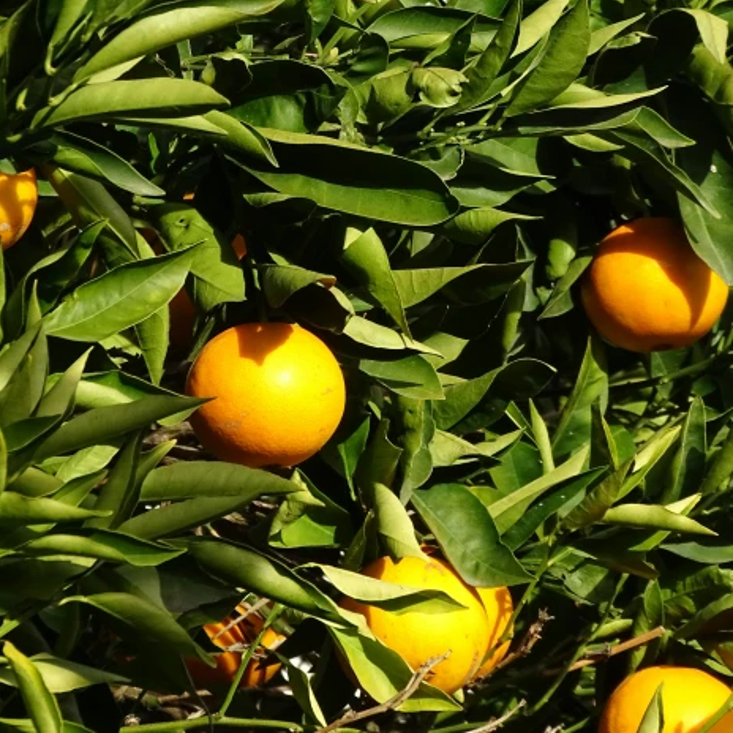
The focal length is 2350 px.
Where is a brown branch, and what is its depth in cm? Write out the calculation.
Pixel: (618, 648)
Edge pixels: (569, 669), (665, 629)
Span in pixels = √((665 − 569)² + (669 − 629)²) = 104 px
Real span ≈ 5.3 cm
Depth = focal length × real span / span in pixels = 2350 × 5.3 / 104 = 119.8 cm
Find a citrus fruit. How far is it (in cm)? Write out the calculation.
Pixel: (266, 394)
Edge pixels: (188, 395), (343, 390)
Span in pixels = √((343 − 188)² + (395 − 390)²) = 155 px
Real span ≈ 7.2 cm
Depth = focal length × real span / span in pixels = 2350 × 7.2 / 155 = 109.2 cm
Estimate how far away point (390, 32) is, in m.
1.165
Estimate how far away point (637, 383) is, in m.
1.361
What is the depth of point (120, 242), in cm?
107.6
